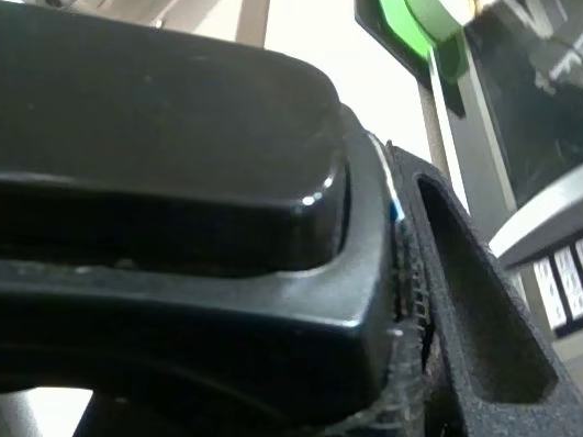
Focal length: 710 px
1. How far is pixel (203, 315) from me, looking through this camera, in cm? A rough figure will do.
6 cm
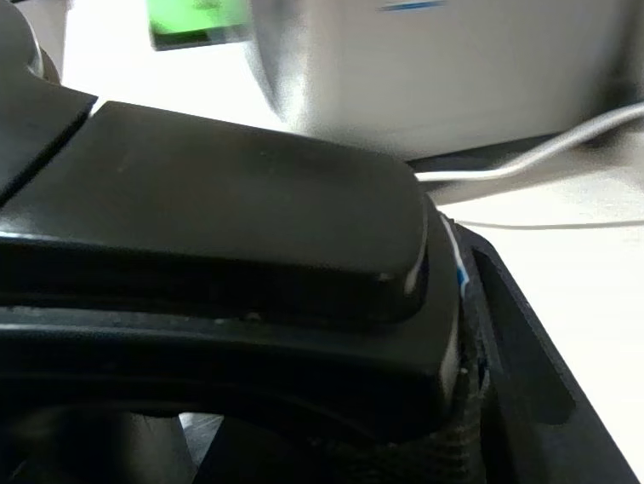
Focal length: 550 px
2. How far is pixel (304, 147) from me, looking through this camera, in cm? A rough figure will do.
8 cm
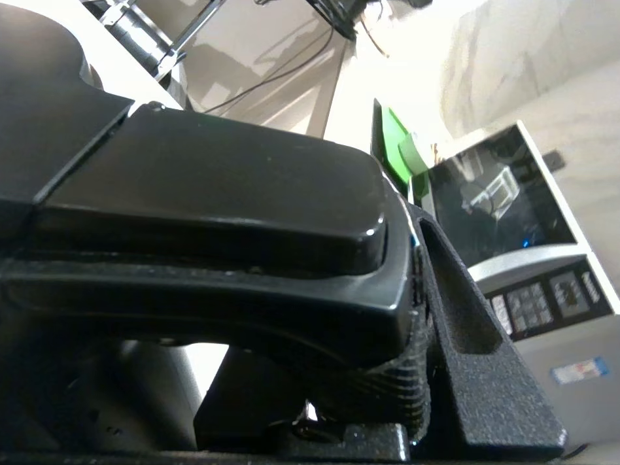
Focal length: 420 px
3. How far is pixel (292, 18) from me, looking through this camera, in cm? A rough figure will do.
137 cm
